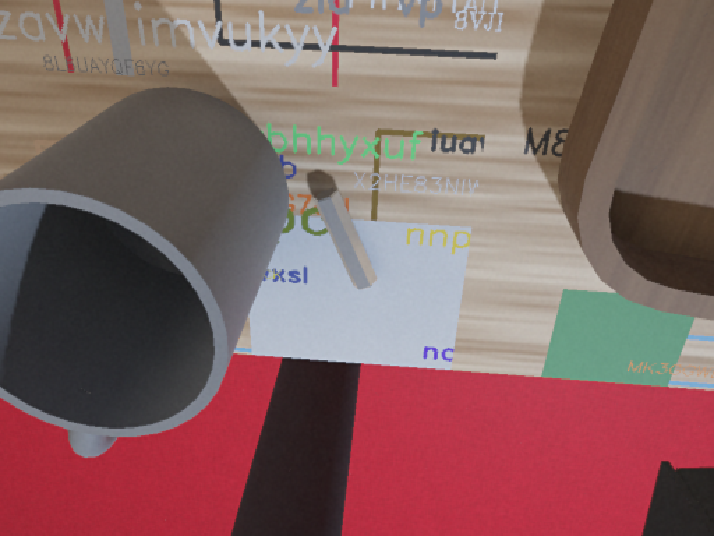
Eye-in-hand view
Q1. How do point [260, 475] and point [187, 50] compare, which is closer to the camera?
A1. Point [187, 50].

Q2. Say the depth of the mug at [116, 293].
A2. 18.9 centimeters.

Q3. how far is it point [187, 50] to point [465, 285]
A3. 11.6 centimeters.

